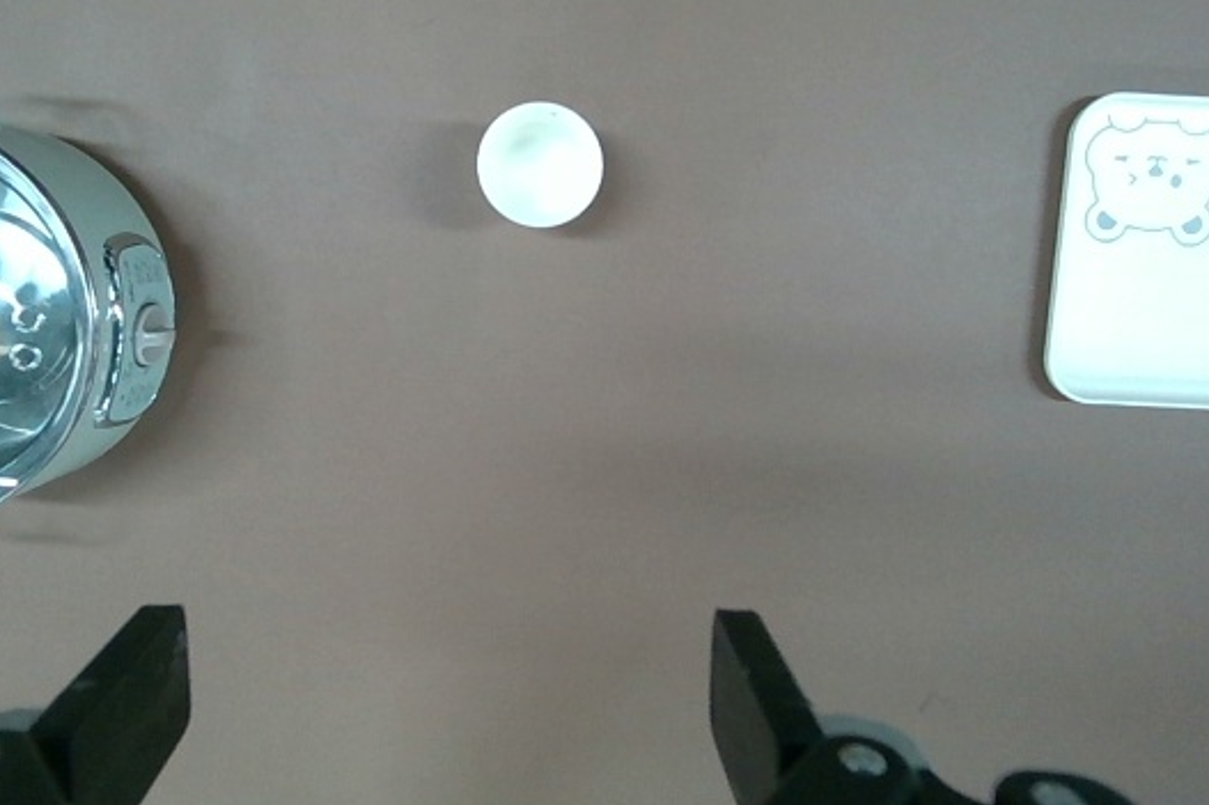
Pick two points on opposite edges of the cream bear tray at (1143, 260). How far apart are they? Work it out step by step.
Actual size ≈ 22.3 cm
Edge pixels: (1139, 95), (1139, 404)
Size in pixels = 404 − 95 = 309 px
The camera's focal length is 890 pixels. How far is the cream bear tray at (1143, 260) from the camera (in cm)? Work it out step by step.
Distance = focal length × actual size ÷ size in pixels = 890 × 22.3 ÷ 309 = 64.2 cm
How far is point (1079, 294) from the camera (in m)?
0.637
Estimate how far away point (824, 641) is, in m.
0.666
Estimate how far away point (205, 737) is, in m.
0.674
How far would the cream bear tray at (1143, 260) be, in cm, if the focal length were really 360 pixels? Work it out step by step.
Distance = focal length × actual size ÷ size in pixels = 360 × 22.3 ÷ 309 = 26.0 cm
